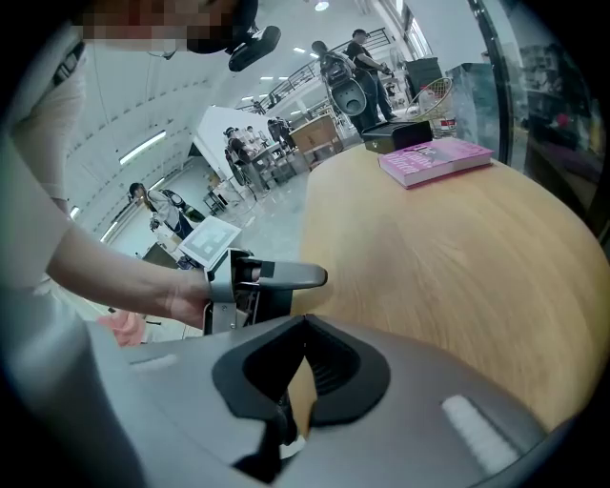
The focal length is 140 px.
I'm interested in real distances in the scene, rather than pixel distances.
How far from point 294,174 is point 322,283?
3212mm

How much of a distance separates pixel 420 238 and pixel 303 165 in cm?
307.6

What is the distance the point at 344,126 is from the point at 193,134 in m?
4.40

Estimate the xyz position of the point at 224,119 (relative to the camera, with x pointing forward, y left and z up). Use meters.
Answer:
(3.400, 2.602, 3.983)

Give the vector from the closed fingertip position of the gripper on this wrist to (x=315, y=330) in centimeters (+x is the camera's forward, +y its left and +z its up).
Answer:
(-1.5, -1.4, -0.7)

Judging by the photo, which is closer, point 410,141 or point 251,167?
point 410,141

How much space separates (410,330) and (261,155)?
124.02 inches

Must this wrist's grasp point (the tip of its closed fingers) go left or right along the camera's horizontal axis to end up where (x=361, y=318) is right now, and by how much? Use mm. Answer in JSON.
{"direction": "right", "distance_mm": 65}

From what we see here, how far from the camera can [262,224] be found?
1798 mm

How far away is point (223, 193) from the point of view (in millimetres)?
3915

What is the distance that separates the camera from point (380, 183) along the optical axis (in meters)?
0.29

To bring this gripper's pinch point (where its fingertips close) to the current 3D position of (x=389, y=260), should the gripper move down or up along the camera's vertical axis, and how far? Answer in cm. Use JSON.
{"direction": "up", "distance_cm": 3.2}

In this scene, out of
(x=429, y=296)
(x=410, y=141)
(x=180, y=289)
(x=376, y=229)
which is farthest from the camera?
(x=410, y=141)

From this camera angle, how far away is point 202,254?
148mm

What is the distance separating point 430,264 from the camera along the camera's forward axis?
0.13m

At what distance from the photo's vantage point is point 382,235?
193mm

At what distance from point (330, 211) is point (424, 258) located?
20.9 centimetres

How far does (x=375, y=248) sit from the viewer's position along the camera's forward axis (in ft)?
0.61

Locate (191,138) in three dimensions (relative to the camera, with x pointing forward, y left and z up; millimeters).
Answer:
(3179, 3571, 3278)

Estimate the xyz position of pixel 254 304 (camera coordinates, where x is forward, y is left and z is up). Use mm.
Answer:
(170, 65, -78)

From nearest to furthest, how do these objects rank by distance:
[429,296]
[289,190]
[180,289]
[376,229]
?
1. [429,296]
2. [180,289]
3. [376,229]
4. [289,190]

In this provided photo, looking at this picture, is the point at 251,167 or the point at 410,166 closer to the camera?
the point at 410,166

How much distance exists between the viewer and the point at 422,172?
0.21m

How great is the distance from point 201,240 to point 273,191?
2940 mm

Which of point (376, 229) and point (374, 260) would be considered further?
point (376, 229)

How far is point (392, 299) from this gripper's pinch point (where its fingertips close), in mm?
99

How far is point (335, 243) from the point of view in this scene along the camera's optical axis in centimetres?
23.0
